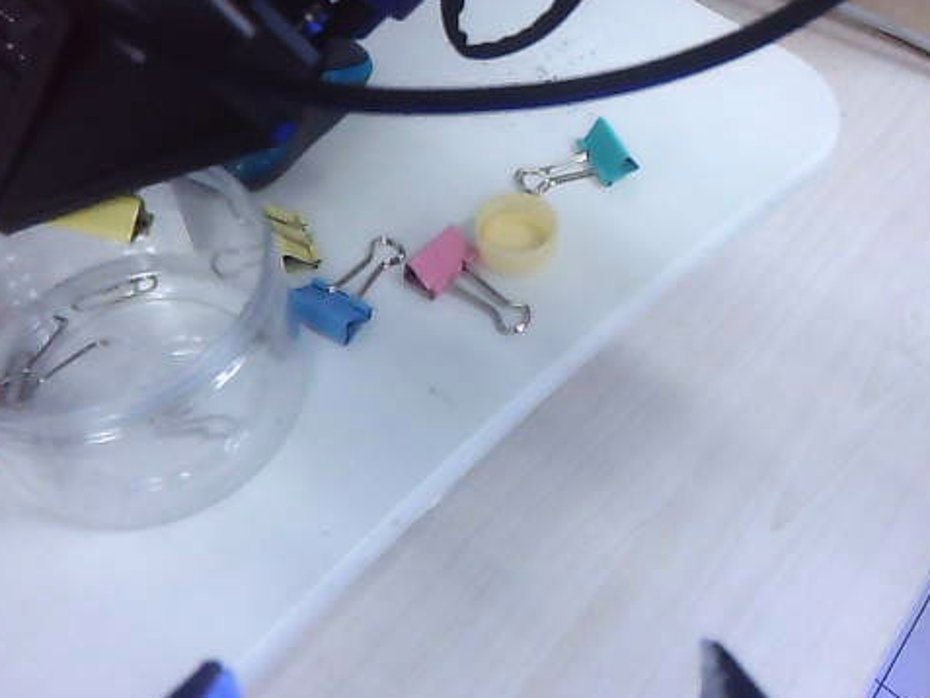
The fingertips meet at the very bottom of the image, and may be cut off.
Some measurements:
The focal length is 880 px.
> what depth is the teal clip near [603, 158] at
From the viewpoint of this photo, the teal clip near [603, 158] is 14.5 in away.
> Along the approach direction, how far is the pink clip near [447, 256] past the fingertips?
Projected onto the approach axis, the distance from the fingertips to the pink clip near [447, 256] comes to 9.3 in.
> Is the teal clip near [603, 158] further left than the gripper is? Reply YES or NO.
NO.
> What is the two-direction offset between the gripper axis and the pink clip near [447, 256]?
To center the pink clip near [447, 256] on the tool axis, the gripper moves 1.3 in to the left and 2.3 in down.
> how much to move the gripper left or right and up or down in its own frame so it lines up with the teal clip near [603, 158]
Aligning the claw with the teal clip near [603, 158] in the gripper's frame takes 1.1 in to the right and 1.6 in down.
